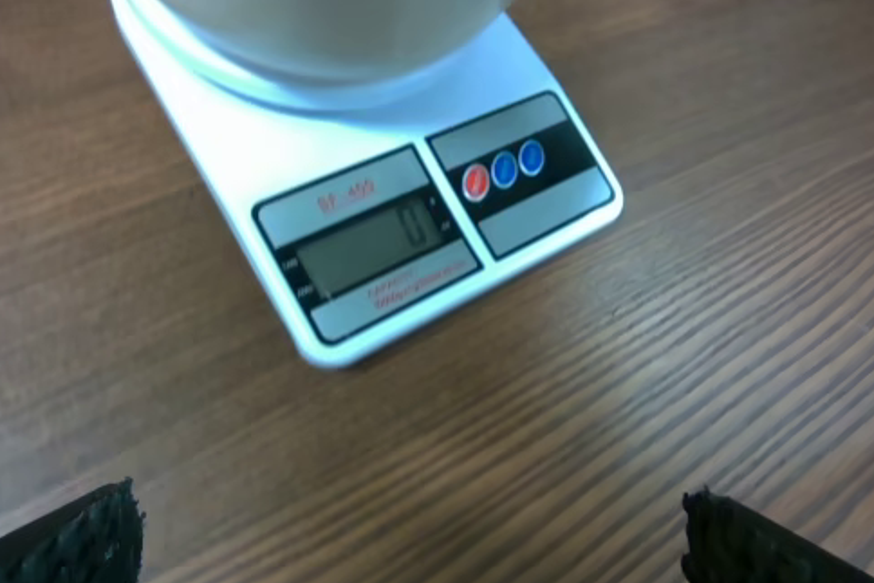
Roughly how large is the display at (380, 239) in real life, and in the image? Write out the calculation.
Real size ≈ 5.0 cm
Edges: (310, 274), (430, 216)
Apparent size = sqrt((430 - 310)^2 + (274 - 216)^2) = 133 px
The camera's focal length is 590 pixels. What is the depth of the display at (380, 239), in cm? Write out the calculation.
Distance = focal length * real size / apparent size = 590 * 5.0 / 133 = 22.2 cm
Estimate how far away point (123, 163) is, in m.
0.22
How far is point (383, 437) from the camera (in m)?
0.21
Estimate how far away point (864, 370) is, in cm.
27.3
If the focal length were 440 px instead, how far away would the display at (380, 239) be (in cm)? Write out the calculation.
Distance = focal length * real size / apparent size = 440 * 5.0 / 133 = 16.5 cm
